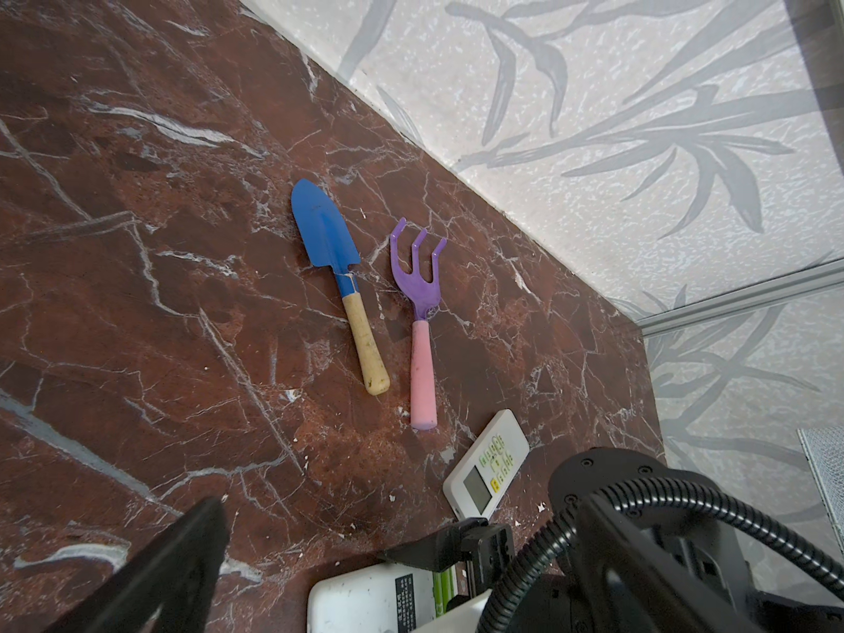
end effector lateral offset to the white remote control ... 0.085 m to the right.
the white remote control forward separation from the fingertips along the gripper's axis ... 0.191 m.
